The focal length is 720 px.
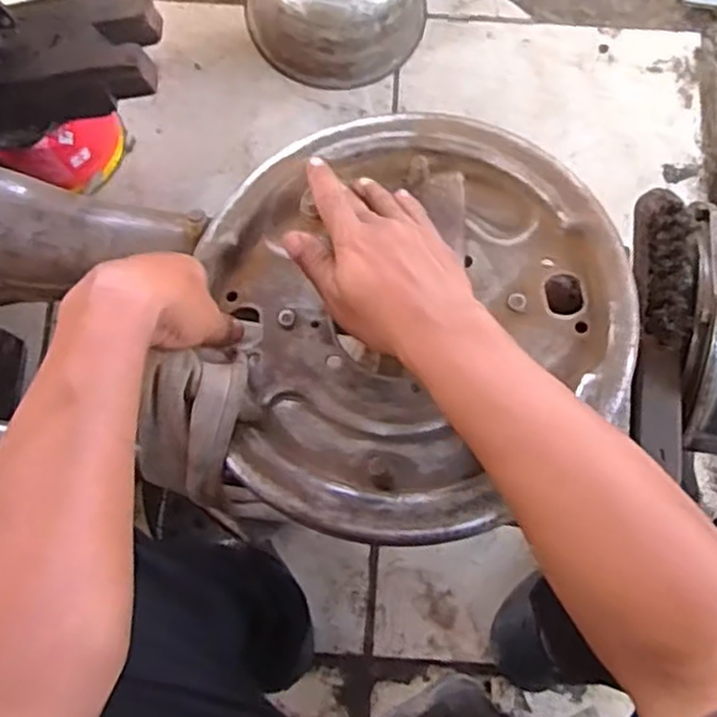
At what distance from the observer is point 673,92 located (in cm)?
93.6

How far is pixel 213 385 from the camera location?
454 millimetres

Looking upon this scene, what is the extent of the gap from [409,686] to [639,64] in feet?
2.675

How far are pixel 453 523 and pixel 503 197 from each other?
0.759 ft

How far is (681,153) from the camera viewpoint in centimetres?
91.5

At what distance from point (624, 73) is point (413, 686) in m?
0.794

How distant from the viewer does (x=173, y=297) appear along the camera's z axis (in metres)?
0.403

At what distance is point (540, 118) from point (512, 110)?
0.037m

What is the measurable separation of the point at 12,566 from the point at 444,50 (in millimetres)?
836

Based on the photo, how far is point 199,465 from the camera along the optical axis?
1.531 feet

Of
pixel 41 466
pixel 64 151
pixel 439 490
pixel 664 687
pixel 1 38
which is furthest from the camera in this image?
pixel 64 151

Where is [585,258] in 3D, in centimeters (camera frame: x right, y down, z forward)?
(15.2, -6.7, 48.5)

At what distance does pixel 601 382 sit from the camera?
0.453 m

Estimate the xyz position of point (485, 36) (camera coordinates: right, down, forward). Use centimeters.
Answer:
(16.5, -42.0, 94.3)

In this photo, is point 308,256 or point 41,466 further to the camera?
point 308,256

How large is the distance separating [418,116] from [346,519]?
29.3cm

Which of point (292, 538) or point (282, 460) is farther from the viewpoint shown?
point (292, 538)

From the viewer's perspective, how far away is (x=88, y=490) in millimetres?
344

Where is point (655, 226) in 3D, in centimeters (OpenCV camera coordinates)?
(20.5, -9.1, 49.9)

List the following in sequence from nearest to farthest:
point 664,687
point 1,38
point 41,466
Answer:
point 664,687 < point 41,466 < point 1,38

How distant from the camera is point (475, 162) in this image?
1.687ft

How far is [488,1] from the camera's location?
0.961m
